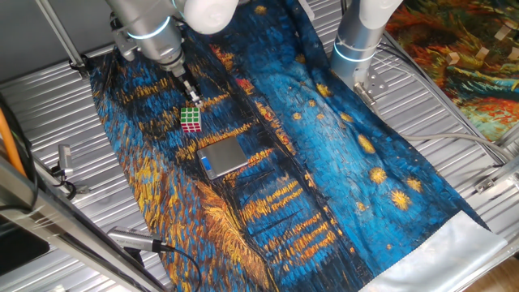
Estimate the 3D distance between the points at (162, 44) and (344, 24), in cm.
50.1
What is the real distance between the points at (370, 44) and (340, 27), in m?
0.096
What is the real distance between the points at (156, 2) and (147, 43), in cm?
10.7
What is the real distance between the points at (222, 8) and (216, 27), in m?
0.039
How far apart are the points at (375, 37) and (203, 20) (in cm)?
53.7
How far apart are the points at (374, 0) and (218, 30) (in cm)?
40.5
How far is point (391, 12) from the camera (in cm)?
94.6
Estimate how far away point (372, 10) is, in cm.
91.4
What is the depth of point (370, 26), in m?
0.969
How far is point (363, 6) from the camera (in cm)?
90.7
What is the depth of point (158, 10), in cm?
75.4
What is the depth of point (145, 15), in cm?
73.7
